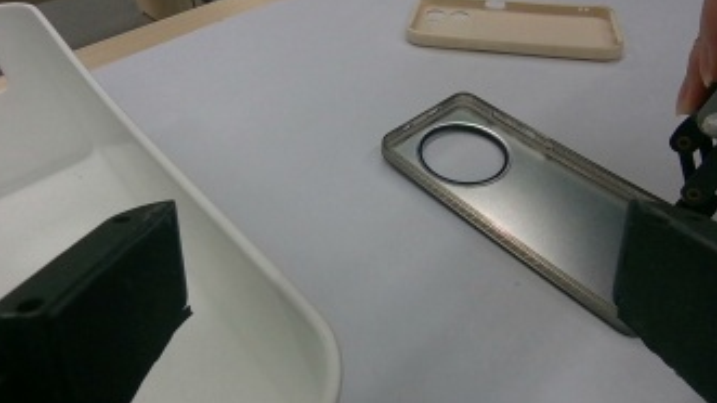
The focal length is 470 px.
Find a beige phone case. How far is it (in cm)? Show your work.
Pixel: (514, 27)
Opposite edges: (411, 19), (620, 35)
Span in pixels = sqrt((620 - 411)**2 + (35 - 19)**2) = 210 px
True span ~ 17.2 cm
Depth = focal length * true span / span in pixels = 470 * 17.2 / 210 = 38.5 cm
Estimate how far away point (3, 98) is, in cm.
25.9
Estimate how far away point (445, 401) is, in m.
0.18
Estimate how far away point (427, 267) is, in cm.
23.3
